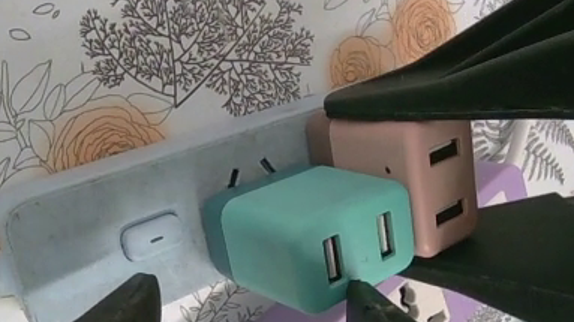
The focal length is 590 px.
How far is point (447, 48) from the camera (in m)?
0.170
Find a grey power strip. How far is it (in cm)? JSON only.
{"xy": [93, 225], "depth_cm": 15.7}
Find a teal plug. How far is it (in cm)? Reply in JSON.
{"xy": [297, 232], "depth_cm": 14.0}
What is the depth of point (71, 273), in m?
0.156
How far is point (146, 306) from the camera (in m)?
0.133
